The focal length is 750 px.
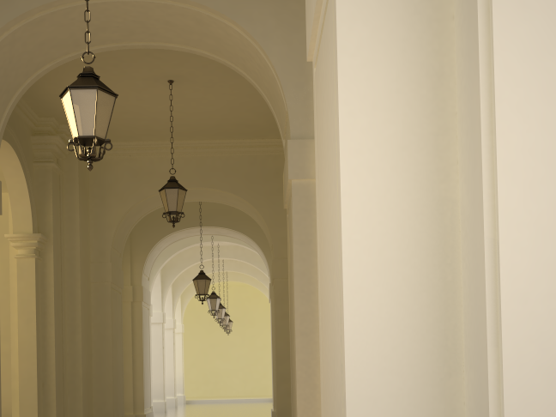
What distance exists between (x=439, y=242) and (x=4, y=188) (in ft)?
63.0

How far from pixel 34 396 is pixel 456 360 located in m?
12.1

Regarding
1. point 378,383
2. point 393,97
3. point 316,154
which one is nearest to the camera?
point 378,383

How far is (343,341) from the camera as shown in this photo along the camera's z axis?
3456 mm

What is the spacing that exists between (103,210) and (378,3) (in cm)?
1372

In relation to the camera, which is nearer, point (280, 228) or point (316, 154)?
point (316, 154)

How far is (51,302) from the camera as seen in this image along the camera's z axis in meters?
14.5

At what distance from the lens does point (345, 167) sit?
3.59 metres

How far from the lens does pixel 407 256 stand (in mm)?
3516

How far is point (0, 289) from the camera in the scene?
68.2 feet

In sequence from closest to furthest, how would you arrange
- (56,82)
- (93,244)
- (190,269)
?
(56,82)
(93,244)
(190,269)

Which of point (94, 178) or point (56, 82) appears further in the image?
point (94, 178)

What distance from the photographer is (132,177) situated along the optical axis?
16.9 metres

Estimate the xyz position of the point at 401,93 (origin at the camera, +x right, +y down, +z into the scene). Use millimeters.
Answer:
(575, -518, 3677)

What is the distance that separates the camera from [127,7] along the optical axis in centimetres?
893

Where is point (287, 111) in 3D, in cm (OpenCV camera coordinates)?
(10, -101, 839)

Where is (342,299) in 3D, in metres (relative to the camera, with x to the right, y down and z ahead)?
(0.30, 0.42, 3.49)

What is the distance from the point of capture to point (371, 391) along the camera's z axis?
11.1ft

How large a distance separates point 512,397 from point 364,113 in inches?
57.9

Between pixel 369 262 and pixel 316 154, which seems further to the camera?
pixel 316 154

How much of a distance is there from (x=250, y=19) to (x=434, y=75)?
5.18m

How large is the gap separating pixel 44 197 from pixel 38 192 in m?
0.16

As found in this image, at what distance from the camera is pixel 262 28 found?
856 centimetres
